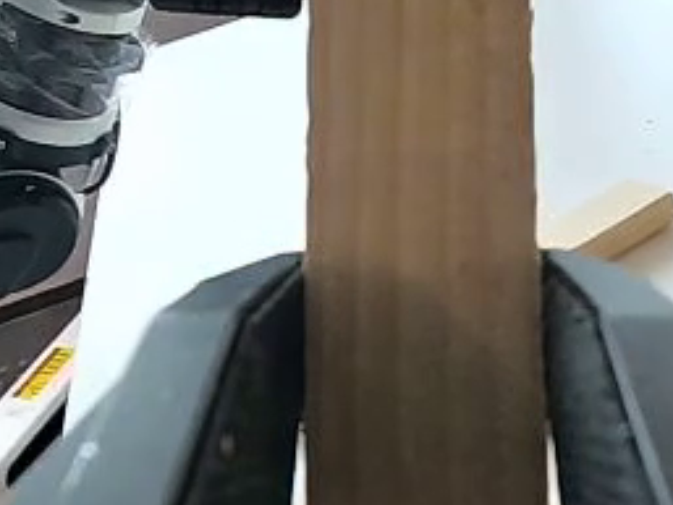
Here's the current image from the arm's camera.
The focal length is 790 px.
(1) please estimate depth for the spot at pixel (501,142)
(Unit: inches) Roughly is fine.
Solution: 4 in.
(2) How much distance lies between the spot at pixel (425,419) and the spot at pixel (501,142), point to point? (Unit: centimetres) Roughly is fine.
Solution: 3 cm.
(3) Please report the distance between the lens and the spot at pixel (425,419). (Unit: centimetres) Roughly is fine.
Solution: 9 cm.
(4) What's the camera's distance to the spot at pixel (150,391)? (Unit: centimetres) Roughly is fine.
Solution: 7 cm.
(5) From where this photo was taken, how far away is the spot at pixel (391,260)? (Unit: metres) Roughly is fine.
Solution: 0.10 m.
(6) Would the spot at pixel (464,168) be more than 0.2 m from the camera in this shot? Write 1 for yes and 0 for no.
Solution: 0
